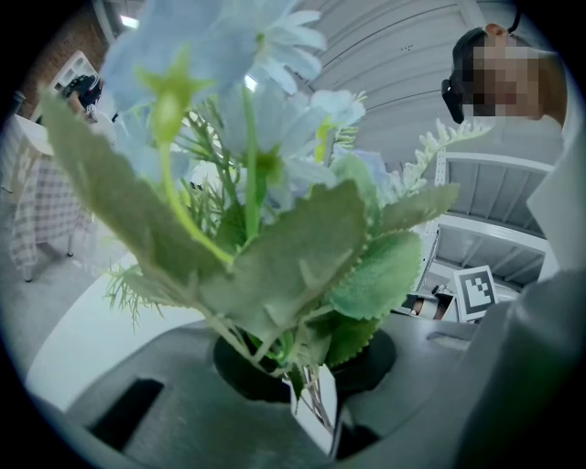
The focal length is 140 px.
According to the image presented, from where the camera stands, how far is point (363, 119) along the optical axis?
147.1 cm

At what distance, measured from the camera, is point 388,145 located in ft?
5.00

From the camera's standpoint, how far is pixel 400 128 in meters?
1.25

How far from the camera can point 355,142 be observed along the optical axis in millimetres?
1842

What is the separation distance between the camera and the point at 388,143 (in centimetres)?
150.7
